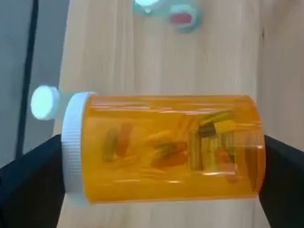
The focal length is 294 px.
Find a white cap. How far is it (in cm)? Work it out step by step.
Position in the image: (73, 149)
Opposite edges: (71, 197), (80, 93)
Span in the image = √((80 - 71)² + (197 - 93)²) = 104 px
Real span ≈ 3.7 cm
Distance from the camera = focal length × real span / span in the image = 294 × 3.7 / 104 = 10.5 cm
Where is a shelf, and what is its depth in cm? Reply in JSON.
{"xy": [107, 40], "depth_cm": 28.2}
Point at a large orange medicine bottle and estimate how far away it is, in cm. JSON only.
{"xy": [163, 149], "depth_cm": 9.6}
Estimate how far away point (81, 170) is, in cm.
9.7
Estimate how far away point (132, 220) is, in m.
0.233
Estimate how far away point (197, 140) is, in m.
0.096
